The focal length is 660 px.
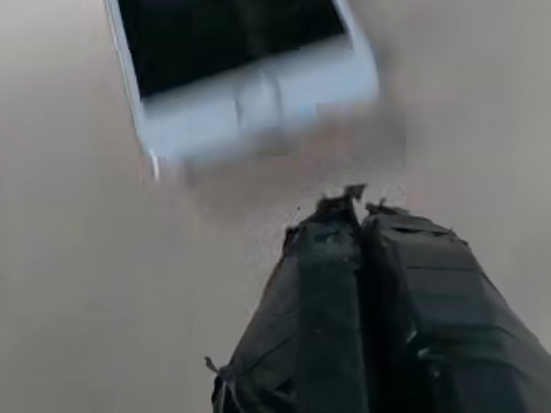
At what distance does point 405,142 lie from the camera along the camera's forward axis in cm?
16.3

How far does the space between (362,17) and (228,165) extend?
2.11 inches

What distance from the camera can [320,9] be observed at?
0.561 feet

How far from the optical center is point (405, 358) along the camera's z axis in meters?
0.064

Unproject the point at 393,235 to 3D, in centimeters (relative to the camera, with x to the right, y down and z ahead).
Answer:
(1.5, 0.4, 8.1)

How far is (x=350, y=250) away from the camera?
81 millimetres

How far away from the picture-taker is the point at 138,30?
17.3cm

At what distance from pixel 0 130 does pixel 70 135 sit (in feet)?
0.065

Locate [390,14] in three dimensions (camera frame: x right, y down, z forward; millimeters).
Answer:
(31, -51, 173)

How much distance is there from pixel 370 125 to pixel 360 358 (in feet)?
0.361

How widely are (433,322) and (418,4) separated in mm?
129

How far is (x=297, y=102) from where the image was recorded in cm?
16.4

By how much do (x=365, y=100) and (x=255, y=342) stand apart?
109mm

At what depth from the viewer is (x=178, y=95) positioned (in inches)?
6.53

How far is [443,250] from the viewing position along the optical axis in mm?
78

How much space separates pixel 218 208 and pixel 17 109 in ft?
0.208

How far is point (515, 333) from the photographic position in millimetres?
66

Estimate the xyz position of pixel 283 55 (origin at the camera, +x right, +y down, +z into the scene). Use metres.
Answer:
(0.002, -0.039, 0.167)
